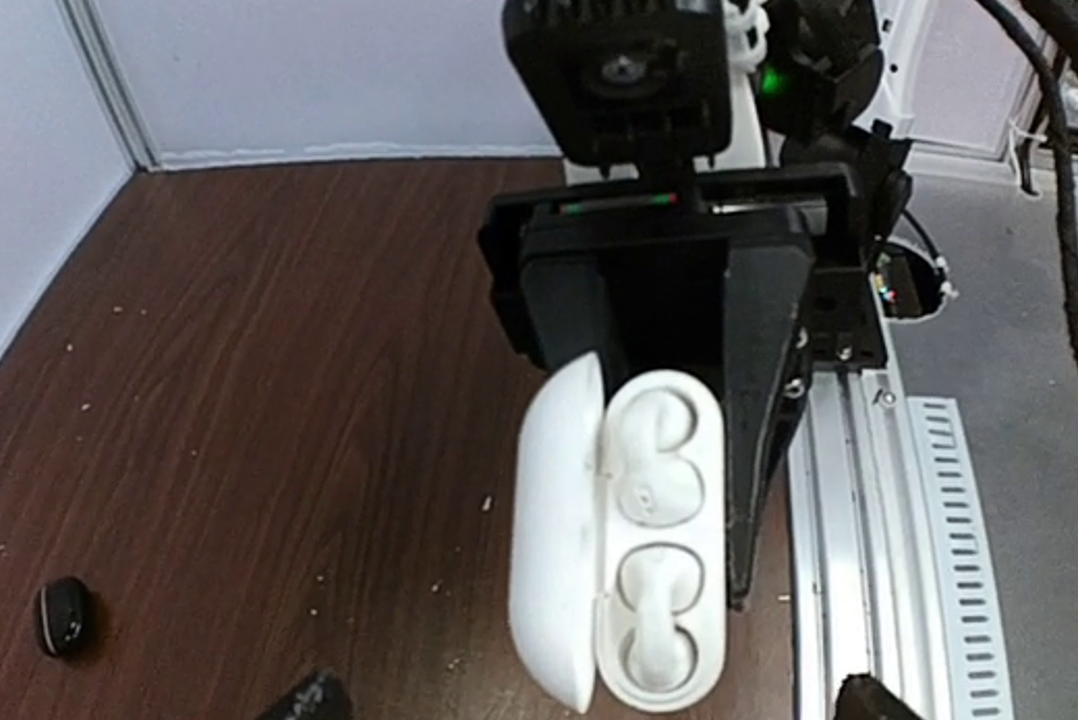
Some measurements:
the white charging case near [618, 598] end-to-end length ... 5.9 cm
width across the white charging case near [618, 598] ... 3.9 cm
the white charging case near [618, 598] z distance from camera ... 12.2 cm
